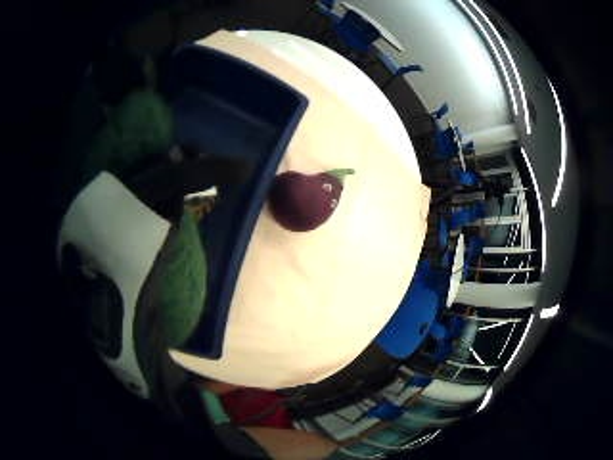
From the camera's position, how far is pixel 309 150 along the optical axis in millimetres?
257
